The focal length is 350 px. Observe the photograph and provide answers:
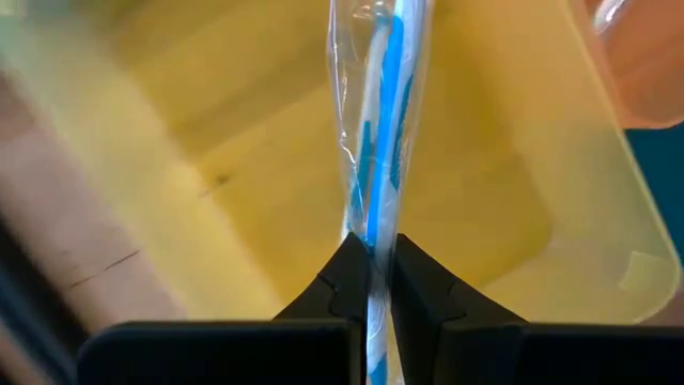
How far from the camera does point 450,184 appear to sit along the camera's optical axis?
19.8cm

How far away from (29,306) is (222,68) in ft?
0.536

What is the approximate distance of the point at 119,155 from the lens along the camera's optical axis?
0.600 ft

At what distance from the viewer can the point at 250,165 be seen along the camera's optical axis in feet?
0.623

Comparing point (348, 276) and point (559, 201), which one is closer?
point (348, 276)

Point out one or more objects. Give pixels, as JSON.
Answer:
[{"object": "clear wrapper", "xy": [376, 160]}]

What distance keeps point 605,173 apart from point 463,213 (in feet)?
0.287

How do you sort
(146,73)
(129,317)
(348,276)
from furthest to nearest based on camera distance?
(129,317)
(146,73)
(348,276)

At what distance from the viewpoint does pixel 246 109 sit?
185 mm

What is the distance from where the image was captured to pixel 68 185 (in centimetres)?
18.5

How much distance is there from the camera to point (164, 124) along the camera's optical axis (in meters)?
0.182

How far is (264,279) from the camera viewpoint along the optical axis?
198 mm

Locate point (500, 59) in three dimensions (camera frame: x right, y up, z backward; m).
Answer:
(0.085, 0.074, -0.186)

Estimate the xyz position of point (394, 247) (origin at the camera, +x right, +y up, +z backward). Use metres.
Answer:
(0.014, -0.014, -0.095)

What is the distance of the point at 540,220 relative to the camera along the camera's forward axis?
0.205 meters

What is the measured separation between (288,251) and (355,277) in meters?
0.128

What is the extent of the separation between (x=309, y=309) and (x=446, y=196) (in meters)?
0.153

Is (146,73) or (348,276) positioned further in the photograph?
(146,73)
